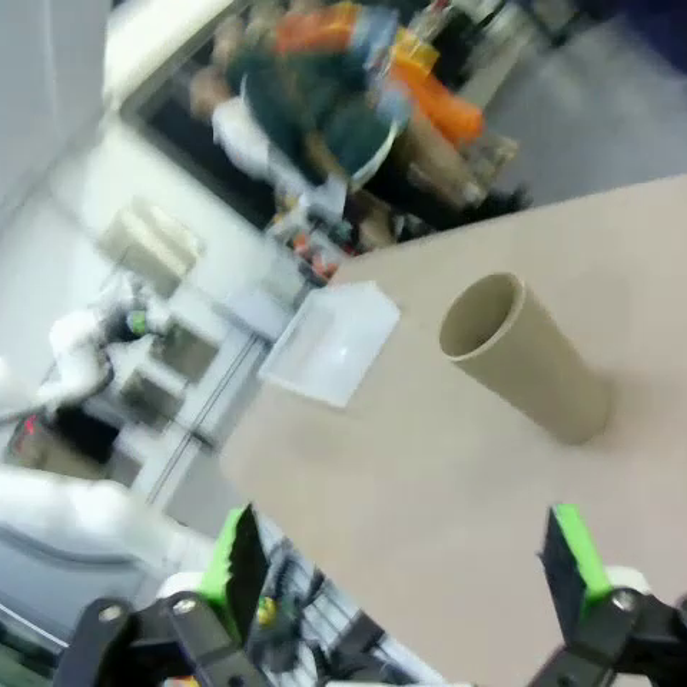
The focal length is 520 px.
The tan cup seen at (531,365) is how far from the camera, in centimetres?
Estimated at 38.6 cm.
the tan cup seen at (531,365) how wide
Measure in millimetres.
Maybe 69 mm.
